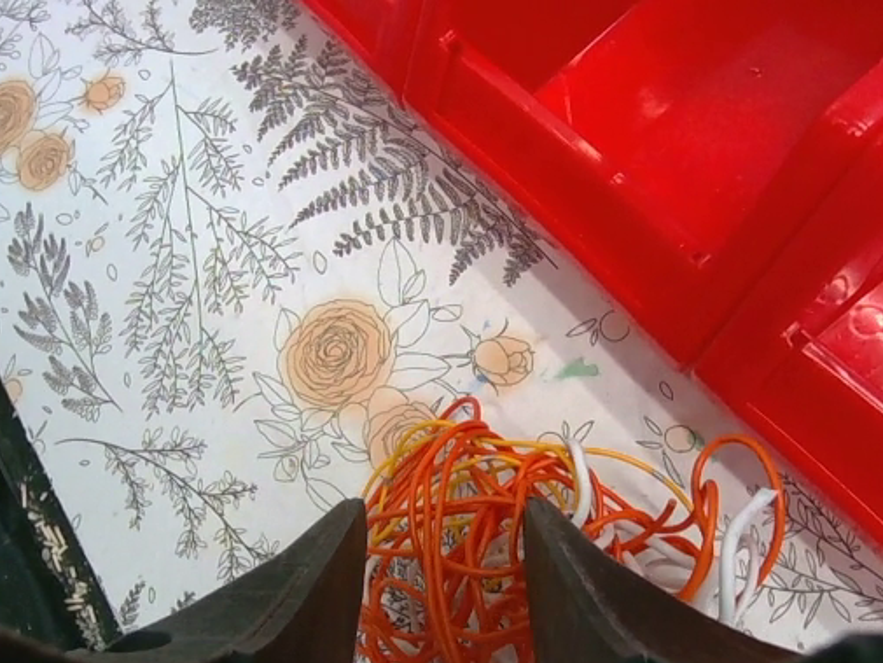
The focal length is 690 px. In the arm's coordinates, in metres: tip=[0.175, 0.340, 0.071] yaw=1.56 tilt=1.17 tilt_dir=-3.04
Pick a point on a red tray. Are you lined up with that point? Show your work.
Red tray: pixel (750, 165)
Going straight down, the gripper lands at: (480, 535)
Offset right in the picture ≈ 0.082 m
Offset up in the picture ≈ 0.110 m
Picture right, in the arm's axes = (cos(yaw), sin(yaw)) = (cos(1.56), sin(1.56)) = (0.011, 1.000)
Picture up, in the arm's axes = (-sin(yaw), cos(yaw)) = (-1.000, 0.011)
Move = offset right × picture right + offset up × picture up = 0.082 × (0.011, 1.000) + 0.110 × (-1.000, 0.011) = (-0.109, 0.083) m
Goal = tip + move = (0.175, 0.340) + (-0.109, 0.083) = (0.066, 0.423) m
Length of the move = √((-0.109)² + 0.083²) = 0.137 m
Lined up (within 0.02 m)? 0.137 ≥ 0.02, so no
